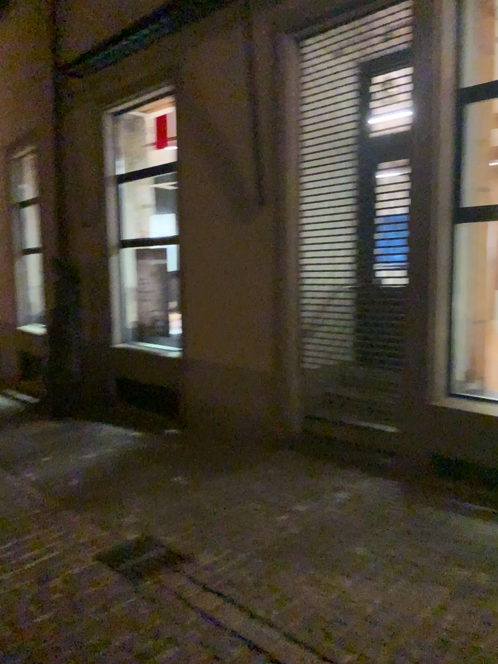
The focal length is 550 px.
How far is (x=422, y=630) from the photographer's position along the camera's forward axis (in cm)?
253

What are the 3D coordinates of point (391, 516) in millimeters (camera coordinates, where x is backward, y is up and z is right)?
(-3670, -1270, 954)

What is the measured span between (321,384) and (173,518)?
5.97ft

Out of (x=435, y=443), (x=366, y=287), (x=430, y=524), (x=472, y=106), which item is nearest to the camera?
(x=430, y=524)

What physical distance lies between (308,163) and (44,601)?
3822 mm

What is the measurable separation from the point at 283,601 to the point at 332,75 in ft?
12.9

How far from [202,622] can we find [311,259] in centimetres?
311

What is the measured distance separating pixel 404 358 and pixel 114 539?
2.51m

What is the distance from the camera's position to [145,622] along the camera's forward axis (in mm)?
2705

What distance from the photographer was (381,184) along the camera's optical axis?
451cm

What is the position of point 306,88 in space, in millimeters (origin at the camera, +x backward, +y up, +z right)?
(-4797, 2051, 504)

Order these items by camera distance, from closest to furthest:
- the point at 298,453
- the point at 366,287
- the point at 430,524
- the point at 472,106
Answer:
the point at 430,524 → the point at 472,106 → the point at 366,287 → the point at 298,453

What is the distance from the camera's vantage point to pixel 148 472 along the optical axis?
4.80 metres

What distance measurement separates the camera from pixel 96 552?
11.4 ft

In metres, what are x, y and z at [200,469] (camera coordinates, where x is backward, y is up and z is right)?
(-4.78, -1.25, -0.42)

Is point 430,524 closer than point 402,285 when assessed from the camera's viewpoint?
Yes

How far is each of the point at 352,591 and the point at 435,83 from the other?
359 centimetres

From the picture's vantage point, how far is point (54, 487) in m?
4.55

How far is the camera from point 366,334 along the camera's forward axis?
184 inches

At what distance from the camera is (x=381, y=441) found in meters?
4.62

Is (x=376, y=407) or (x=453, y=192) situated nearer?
(x=453, y=192)

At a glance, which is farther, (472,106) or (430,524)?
(472,106)

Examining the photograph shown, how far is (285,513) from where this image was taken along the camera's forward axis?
3.82 meters
